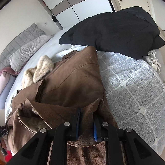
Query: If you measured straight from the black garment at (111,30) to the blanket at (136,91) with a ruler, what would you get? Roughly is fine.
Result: roughly 0.21m
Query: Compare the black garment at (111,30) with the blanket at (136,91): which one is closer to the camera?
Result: the blanket
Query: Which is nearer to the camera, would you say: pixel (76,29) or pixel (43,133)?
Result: pixel (43,133)
